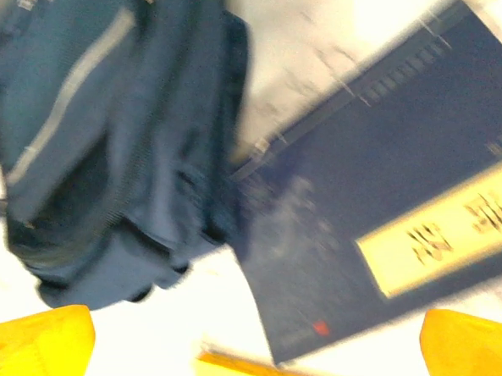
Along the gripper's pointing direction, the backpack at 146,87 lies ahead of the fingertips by 9.9 cm.
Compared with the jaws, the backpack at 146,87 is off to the left.
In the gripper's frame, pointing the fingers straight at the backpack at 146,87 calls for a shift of 5.5 cm left and 5.3 cm up.
